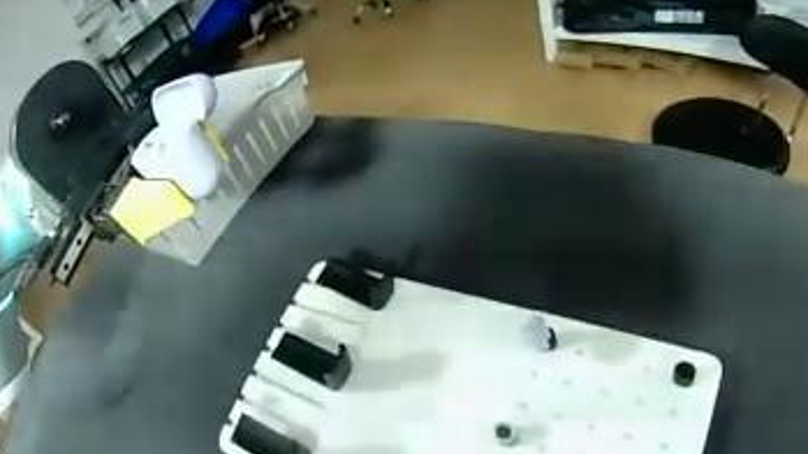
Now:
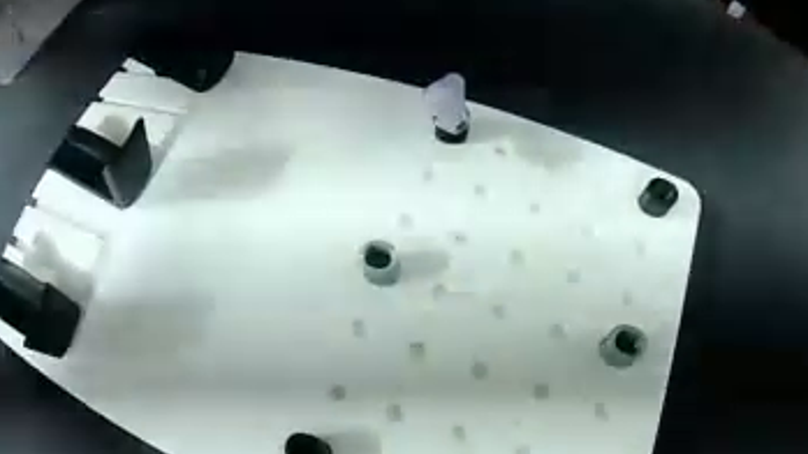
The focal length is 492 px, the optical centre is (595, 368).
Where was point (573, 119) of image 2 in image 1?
[631, 319]
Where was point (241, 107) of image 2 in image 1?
[404, 322]
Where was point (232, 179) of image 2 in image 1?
[406, 375]
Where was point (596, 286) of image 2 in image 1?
[642, 441]
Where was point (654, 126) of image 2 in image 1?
[693, 311]
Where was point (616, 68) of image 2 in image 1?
[662, 261]
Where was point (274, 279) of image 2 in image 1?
[441, 441]
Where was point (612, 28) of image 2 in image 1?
[659, 223]
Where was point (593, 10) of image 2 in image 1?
[644, 208]
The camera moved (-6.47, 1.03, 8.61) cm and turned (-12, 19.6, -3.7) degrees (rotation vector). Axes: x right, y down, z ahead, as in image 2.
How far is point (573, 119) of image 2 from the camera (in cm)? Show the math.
Match in image 1: (631, 319)
Lens distortion: too large to triangulate
Depth by eye ≈ 18.9 cm
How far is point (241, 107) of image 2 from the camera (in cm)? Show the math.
Match in image 1: (404, 322)
Lens distortion: too large to triangulate
Depth by eye ≈ 13.8 cm
